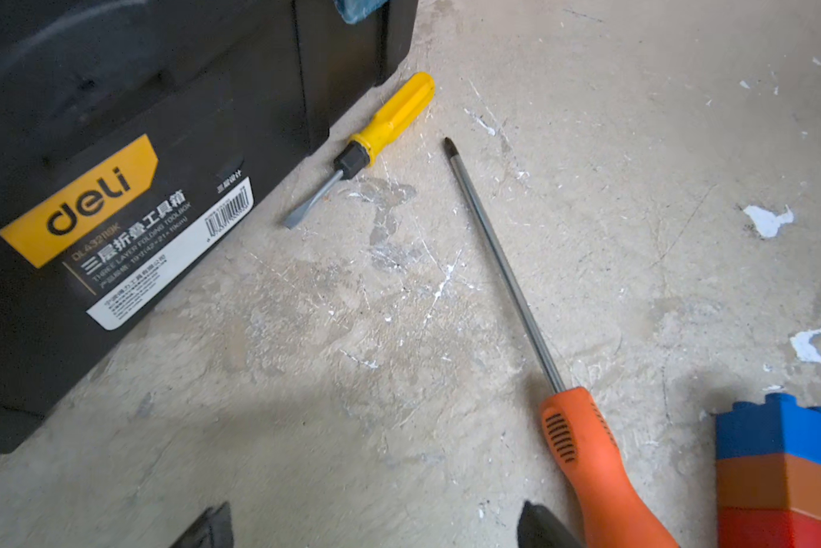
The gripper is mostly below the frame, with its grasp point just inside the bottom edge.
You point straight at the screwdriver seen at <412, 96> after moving 2 centimetres right and 9 centimetres up.
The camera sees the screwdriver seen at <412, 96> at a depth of 23 centimetres.
